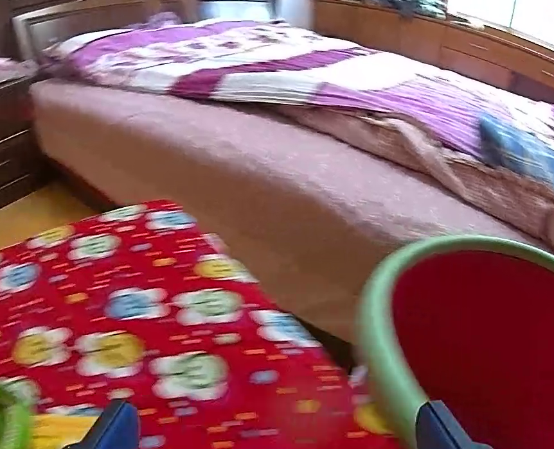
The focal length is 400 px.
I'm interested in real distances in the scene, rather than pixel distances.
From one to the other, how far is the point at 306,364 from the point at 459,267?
0.182 meters

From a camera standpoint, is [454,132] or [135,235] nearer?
[135,235]

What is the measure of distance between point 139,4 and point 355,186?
1810 mm

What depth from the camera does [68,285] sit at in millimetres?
268

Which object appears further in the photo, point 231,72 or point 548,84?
point 548,84

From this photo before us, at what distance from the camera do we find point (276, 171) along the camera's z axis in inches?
28.93

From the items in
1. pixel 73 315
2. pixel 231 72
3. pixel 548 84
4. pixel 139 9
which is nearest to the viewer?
pixel 73 315

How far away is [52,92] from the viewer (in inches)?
50.11

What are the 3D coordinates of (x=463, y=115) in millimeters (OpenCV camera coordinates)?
(520, -329, 1008)

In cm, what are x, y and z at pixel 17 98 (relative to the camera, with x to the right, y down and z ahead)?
(-103.9, -56.7, 130.7)

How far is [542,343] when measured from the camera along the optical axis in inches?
12.00

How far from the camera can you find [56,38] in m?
1.483

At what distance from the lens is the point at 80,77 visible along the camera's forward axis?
51.79 inches

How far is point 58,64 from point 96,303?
154.9 cm

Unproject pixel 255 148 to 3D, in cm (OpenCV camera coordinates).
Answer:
(-4.3, -15.6, 79.8)

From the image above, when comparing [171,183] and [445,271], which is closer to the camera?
[445,271]

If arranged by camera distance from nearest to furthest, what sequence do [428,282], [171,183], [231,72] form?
[428,282], [171,183], [231,72]

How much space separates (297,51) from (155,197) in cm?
106.7

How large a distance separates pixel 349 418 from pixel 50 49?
5.844ft

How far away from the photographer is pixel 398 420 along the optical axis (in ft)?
0.579

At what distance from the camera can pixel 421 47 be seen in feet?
8.655

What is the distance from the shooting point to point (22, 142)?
1.393m

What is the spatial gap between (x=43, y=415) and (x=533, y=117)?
5.600 ft
